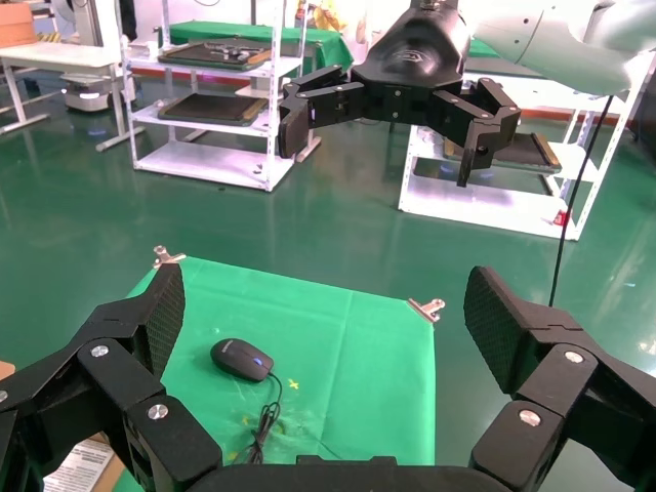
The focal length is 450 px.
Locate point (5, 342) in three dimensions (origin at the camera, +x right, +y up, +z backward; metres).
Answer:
(-1.192, -0.359, -1.561)

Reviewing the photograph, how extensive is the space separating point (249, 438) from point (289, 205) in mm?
1991

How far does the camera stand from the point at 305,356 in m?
0.742

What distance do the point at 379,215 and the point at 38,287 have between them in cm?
170.1

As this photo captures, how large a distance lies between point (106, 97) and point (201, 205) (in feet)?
5.850

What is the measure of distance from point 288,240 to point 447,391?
3.461 feet

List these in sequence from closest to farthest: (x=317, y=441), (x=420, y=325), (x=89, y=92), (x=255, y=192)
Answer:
(x=317, y=441)
(x=420, y=325)
(x=255, y=192)
(x=89, y=92)

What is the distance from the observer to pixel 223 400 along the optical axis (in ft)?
2.123

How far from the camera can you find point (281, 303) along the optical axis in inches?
33.18

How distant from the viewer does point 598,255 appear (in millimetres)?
2283

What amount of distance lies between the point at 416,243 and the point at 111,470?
193.9 centimetres

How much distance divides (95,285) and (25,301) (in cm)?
27.1

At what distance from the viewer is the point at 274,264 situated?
2.045 meters

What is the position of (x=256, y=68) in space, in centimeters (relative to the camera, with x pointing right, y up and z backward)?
(-35.3, 87.5, -218.1)

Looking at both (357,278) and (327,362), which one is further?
(357,278)

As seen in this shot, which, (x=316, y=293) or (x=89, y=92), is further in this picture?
(x=89, y=92)

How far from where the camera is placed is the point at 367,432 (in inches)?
25.11

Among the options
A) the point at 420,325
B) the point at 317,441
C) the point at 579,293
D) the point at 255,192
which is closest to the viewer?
the point at 317,441

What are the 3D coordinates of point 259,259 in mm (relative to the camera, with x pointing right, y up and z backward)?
(-320, -65, -2067)

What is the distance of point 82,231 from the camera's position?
7.123 feet

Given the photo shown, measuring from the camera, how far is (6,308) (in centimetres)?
168.7

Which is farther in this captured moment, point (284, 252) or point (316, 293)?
point (284, 252)

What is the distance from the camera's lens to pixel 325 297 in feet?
2.858
